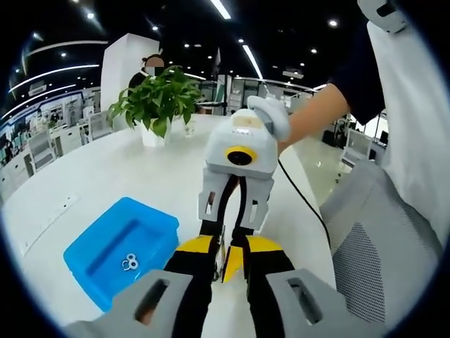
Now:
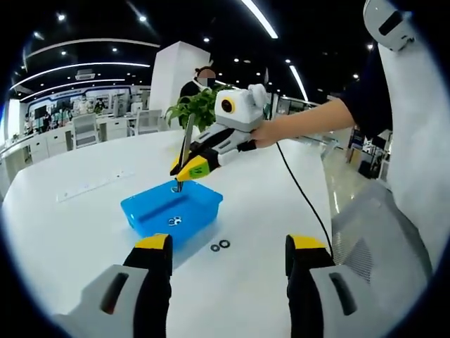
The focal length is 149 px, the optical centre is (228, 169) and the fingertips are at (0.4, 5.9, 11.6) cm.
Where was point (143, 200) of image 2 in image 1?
[88, 241]
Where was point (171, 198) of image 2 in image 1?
[120, 229]
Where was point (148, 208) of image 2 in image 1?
[95, 251]
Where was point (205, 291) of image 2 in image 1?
out of view
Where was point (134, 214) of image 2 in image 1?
[80, 265]
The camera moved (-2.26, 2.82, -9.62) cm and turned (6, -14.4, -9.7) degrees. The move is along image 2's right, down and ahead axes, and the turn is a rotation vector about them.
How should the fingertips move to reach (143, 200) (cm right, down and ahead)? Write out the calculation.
In image 1: (88, 241)
Lens distortion: too large to triangulate
Depth ~ 25.5 cm
Right of the camera ~ -16.6 cm
Down from the camera ~ 6.0 cm
From the fingertips = (right, down, depth) - fingertips = (-16.6, 6.0, 25.5) - (0.4, 5.9, 11.6) = (-17.0, 0.1, 13.9) cm
Between the fingers? no
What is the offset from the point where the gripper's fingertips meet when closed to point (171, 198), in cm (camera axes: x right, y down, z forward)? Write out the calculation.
In image 1: (120, 229)
Lens distortion: too large to triangulate
Depth ~ 31.8 cm
Right of the camera ~ -12.8 cm
Down from the camera ~ 6.6 cm
From the fingertips = (right, down, depth) - fingertips = (-12.8, 6.6, 31.8) - (0.4, 5.9, 11.6) = (-13.2, 0.7, 20.2) cm
Between the fingers? no
